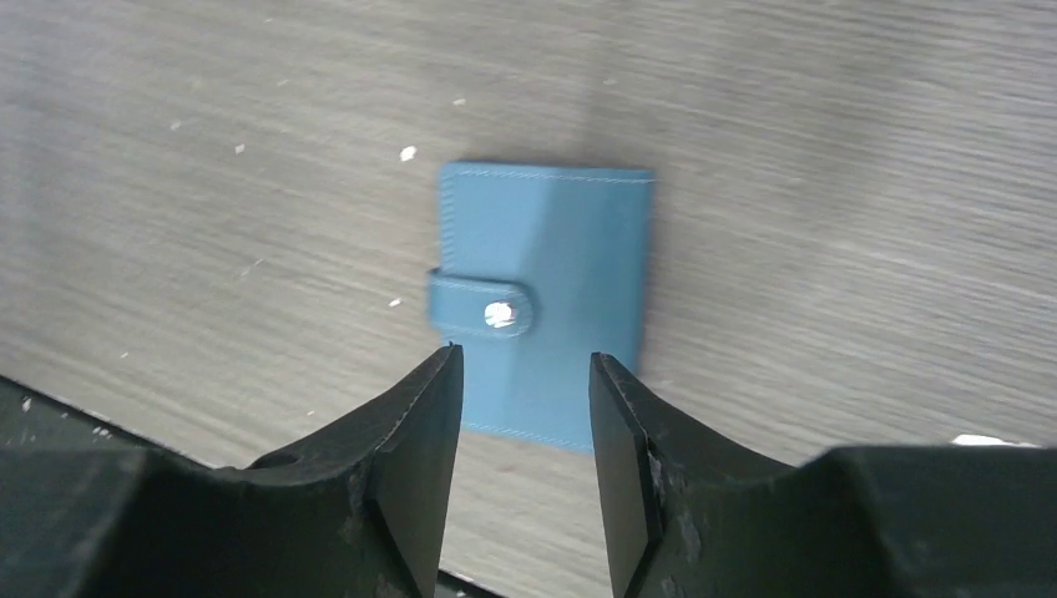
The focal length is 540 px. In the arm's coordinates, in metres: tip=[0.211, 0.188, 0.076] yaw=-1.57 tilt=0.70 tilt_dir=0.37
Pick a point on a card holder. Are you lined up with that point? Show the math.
Card holder: pixel (537, 280)
Spot straight below the gripper: (562, 318)
Offset right in the image ≈ -0.009 m
Offset up in the image ≈ 0.013 m
Image right, in the arm's axes = (cos(yaw), sin(yaw)) = (cos(-1.57), sin(-1.57)) = (0.001, -1.000)
Image up, in the arm's axes = (-sin(yaw), cos(yaw)) = (1.000, 0.001)
Move = offset right · image right + offset up · image up = -0.009 · (0.001, -1.000) + 0.013 · (1.000, 0.001) = (0.013, 0.009) m
Target = tip + move = (0.211, 0.188) + (0.013, 0.009) = (0.224, 0.197) m
Distance to move = √(0.013² + 0.009²) = 0.016 m
Lined up (within 0.02 m)? 0.016 < 0.02, so yes
